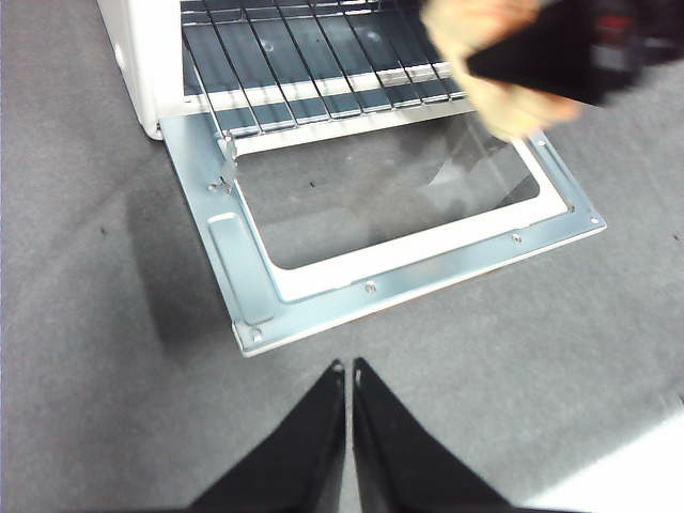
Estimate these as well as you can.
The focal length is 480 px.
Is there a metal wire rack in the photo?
Yes, there is a metal wire rack near the top.
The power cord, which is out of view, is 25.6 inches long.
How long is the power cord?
25.6 inches
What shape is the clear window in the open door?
Rectangle with rounded corners
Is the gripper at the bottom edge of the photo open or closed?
Closed, or nearly so
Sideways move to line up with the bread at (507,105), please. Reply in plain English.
My estimate is 8.7 cm to the right.
